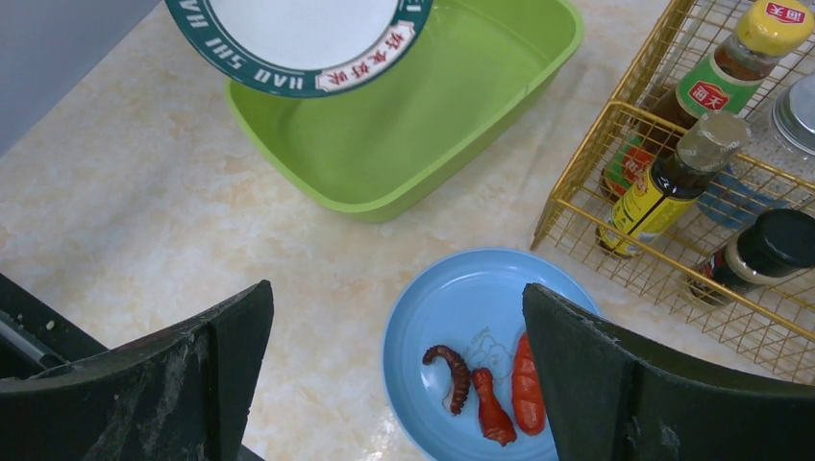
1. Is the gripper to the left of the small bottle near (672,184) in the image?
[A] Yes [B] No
A
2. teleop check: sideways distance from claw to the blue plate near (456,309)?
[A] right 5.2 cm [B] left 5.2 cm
A
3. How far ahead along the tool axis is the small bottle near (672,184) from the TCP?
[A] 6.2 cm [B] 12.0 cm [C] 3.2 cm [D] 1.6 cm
B
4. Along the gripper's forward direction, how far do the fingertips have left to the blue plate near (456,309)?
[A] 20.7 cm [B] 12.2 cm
B
